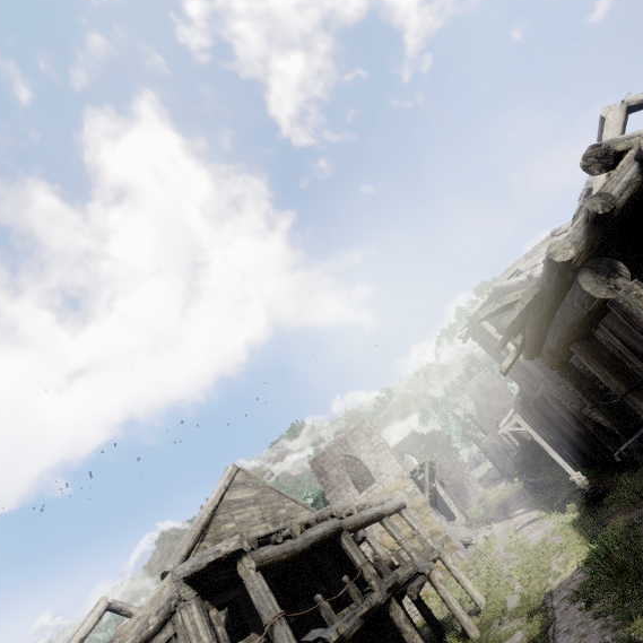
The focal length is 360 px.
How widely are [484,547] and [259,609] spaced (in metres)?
20.3

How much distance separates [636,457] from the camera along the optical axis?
63.2 ft

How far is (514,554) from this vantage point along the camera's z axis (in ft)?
61.2

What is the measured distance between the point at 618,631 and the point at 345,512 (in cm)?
840

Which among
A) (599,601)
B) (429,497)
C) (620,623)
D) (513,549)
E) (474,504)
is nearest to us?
(620,623)

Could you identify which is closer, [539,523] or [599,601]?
[599,601]

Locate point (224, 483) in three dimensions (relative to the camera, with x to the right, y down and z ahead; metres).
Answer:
(-3.63, 5.99, 13.53)

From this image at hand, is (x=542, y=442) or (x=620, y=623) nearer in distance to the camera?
(x=620, y=623)

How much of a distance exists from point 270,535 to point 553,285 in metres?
9.60

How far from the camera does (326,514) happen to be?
491 inches

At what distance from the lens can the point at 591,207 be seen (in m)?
4.65

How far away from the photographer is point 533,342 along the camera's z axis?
7.86m

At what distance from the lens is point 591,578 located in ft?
31.9

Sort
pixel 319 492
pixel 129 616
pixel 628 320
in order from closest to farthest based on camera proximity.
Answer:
pixel 628 320 < pixel 129 616 < pixel 319 492

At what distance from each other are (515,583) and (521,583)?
0.19 m

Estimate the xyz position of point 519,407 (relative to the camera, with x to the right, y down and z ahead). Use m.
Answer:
(16.71, 7.25, 31.62)

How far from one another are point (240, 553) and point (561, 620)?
805cm

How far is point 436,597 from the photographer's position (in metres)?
22.1

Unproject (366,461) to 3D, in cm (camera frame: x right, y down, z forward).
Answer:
(342, 1075, 2837)

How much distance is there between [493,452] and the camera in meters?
46.7

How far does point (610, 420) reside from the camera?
7.92 m

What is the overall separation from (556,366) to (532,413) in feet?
75.7

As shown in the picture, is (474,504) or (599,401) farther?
(474,504)
